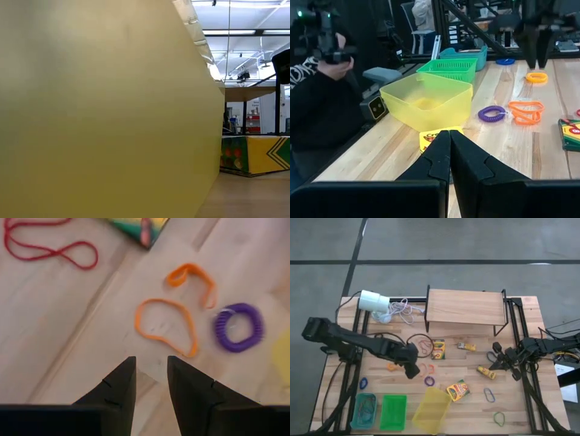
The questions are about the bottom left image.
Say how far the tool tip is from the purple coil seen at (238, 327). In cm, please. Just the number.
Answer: 13
